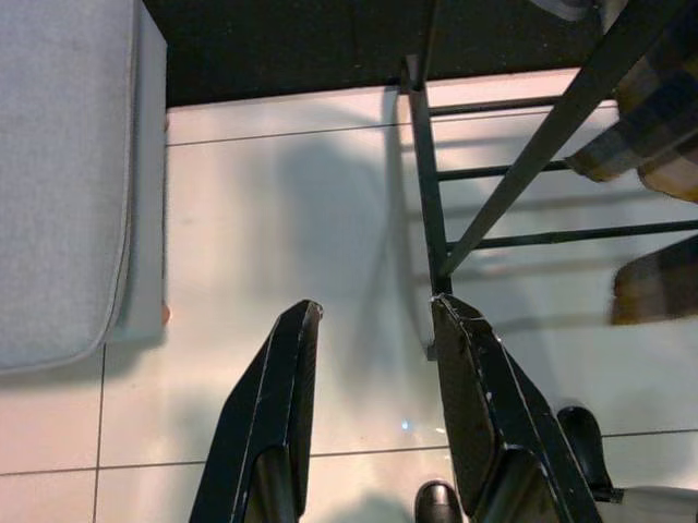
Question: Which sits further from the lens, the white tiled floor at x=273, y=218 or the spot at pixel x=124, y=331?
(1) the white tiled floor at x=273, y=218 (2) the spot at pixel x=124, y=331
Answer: 1

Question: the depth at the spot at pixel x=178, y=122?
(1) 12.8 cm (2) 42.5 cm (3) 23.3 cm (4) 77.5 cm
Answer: 4

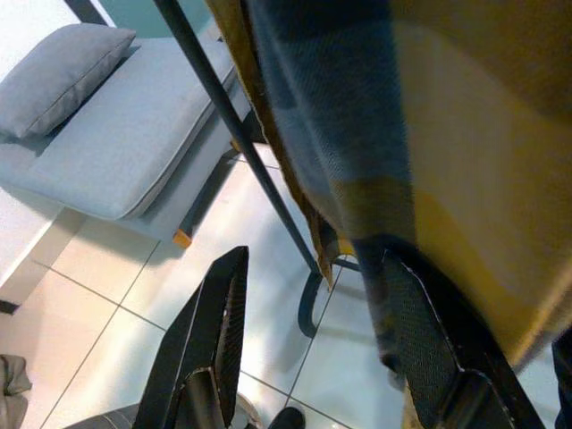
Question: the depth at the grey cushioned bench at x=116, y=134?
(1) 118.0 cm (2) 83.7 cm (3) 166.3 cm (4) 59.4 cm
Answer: 2

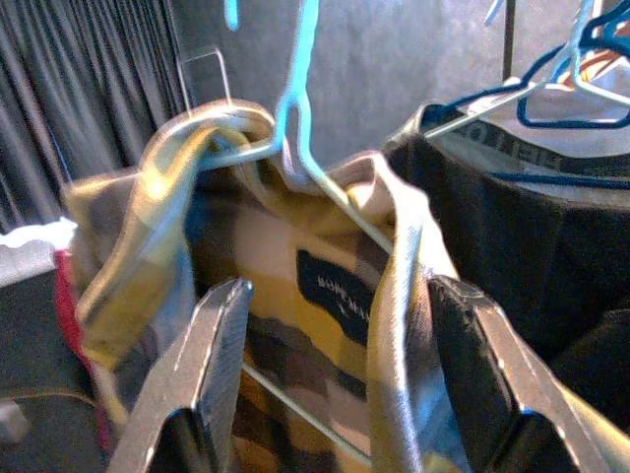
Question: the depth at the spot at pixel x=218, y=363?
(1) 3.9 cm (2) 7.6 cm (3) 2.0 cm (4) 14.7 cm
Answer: 2

